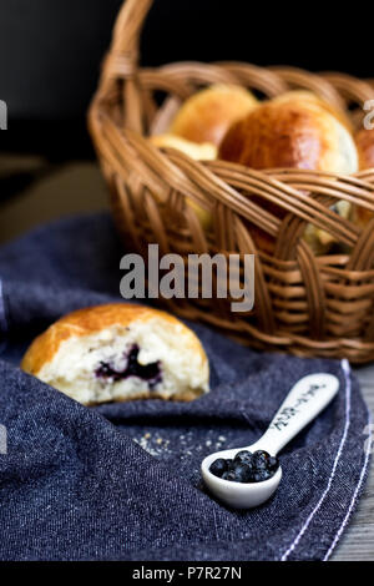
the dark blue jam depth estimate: 0.605 m
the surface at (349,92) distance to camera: 0.811 m
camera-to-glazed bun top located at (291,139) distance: 0.623 m
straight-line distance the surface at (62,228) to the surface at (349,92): 0.241 m
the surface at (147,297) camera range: 0.704 m
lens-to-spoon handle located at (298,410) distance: 0.562 m
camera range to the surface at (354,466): 0.526 m
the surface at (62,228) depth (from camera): 0.817 m
